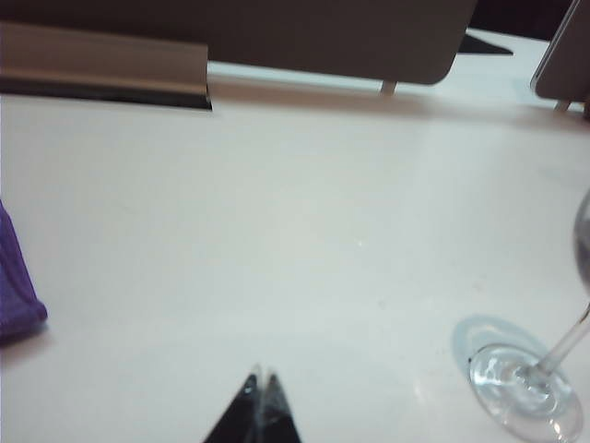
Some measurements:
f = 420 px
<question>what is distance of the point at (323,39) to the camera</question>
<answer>643mm</answer>
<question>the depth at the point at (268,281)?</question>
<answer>322mm</answer>
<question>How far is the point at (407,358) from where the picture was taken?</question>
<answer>289mm</answer>
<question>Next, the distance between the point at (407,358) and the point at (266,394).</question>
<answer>102mm</answer>
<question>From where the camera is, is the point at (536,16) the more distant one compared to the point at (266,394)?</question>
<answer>Yes</answer>
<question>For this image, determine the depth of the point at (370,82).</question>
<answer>763mm</answer>
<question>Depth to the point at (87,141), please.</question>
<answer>433mm</answer>
